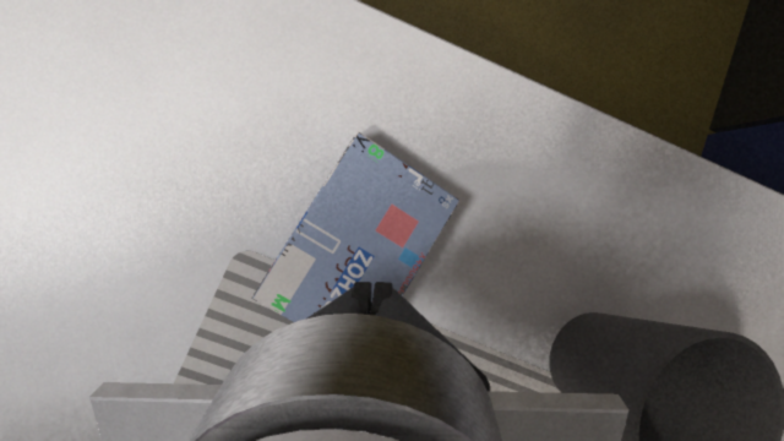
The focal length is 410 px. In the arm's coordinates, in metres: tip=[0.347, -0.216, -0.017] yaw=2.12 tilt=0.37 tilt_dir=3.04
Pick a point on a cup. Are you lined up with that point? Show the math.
Cup: at (685, 391)
Going straight down, the gripper lands at: (352, 271)
Offset right in the picture: about 0.205 m
Offset up in the picture: about -0.076 m
Picture right, in the arm's axes = (cos(yaw), sin(yaw)) = (cos(2.12), sin(2.12)) = (-0.522, 0.853)
Picture up, in the arm's axes = (-sin(yaw), cos(yaw)) = (-0.853, -0.522)
Move = offset right * picture right + offset up * picture up = 0.205 * (-0.522, 0.853) + (-0.076) * (-0.853, -0.522) = (-0.042, 0.215) m
Target = tip + move = (0.347, -0.216) + (-0.042, 0.215) = (0.305, -0.001) m
Length of the move = sqrt((-0.042)^2 + 0.215^2) = 0.219 m
Lined up (within 0.02 m)? 0.219 >= 0.02, so no
